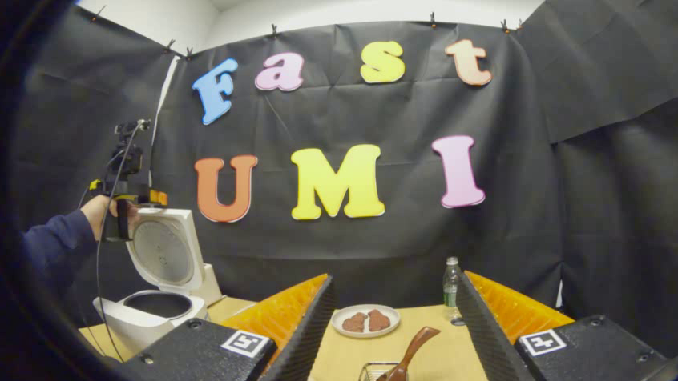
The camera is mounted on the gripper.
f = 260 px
> Estimate depth: the wooden spoon at pixel column 408, row 356.
About 0.320 m.
> the depth at the plate at pixel column 365, row 321?
About 0.664 m.
> Estimate the camera's range to pixel column 488, row 14.
About 0.933 m.
> From the camera, how far is pixel column 302, row 280?
About 0.923 m.
> Tell me how far into the scene pixel column 350, row 88 sits, measured from the camera.
About 0.984 m.
> Tell me how far into the scene pixel column 317, row 38 sits, measured from the camera.
About 1.006 m.
> Now find how far pixel column 311, row 240 is from the wooden spoon at pixel column 408, row 356.
About 0.660 m.
> what's the real distance pixel column 493, row 27 to the plate at pixel column 365, row 321
About 1.548 m.
